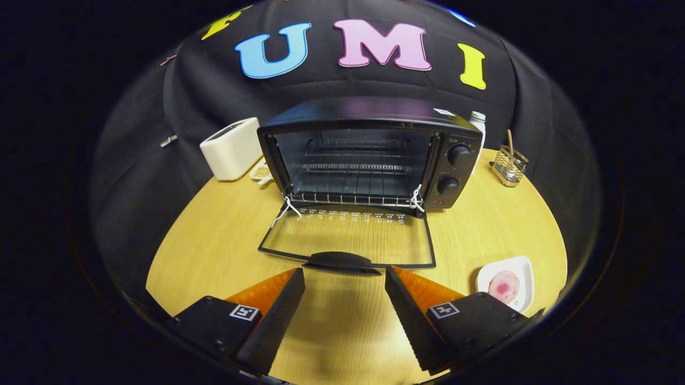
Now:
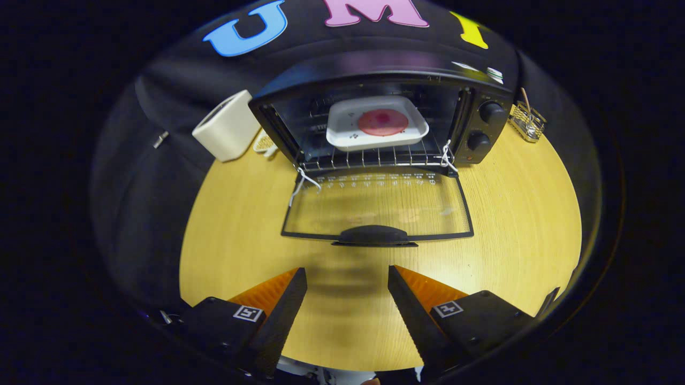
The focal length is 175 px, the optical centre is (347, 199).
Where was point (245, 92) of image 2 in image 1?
[255, 119]
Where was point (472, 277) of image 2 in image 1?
hidden
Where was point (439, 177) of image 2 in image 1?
[409, 219]
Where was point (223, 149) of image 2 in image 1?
[223, 168]
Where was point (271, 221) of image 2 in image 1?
[250, 241]
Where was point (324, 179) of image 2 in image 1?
[305, 211]
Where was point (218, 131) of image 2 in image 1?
[223, 150]
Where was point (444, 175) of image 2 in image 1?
[413, 216]
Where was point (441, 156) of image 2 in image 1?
[411, 199]
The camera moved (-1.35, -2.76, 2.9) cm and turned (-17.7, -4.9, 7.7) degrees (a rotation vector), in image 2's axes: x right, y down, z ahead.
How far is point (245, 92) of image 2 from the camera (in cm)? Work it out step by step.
Same point in image 1: (255, 119)
Lens distortion: too large to triangulate
Depth by eye ~ 35.3 cm
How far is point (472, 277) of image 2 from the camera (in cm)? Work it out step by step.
Same point in image 1: hidden, so can't triangulate
Depth by eye ~ 17.8 cm
